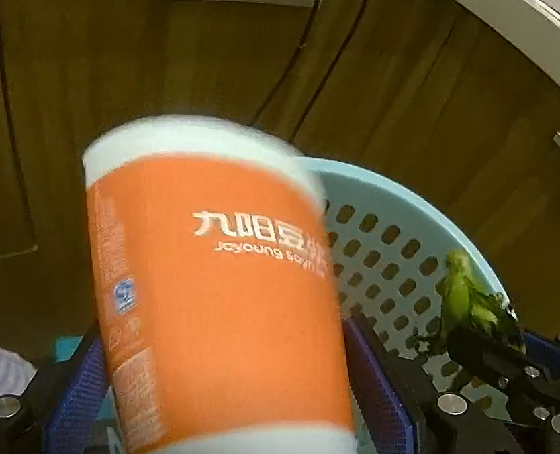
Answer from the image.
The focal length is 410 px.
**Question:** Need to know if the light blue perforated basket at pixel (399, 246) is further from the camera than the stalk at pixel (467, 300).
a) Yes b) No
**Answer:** a

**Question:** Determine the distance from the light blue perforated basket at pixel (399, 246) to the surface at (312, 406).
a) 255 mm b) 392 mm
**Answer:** a

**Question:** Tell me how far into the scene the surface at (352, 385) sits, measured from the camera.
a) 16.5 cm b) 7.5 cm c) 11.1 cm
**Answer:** c

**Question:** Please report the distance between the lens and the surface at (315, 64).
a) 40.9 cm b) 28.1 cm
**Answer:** a

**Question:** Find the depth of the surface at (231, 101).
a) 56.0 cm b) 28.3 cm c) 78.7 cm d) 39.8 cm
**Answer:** d

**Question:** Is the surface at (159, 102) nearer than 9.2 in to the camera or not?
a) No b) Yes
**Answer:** a

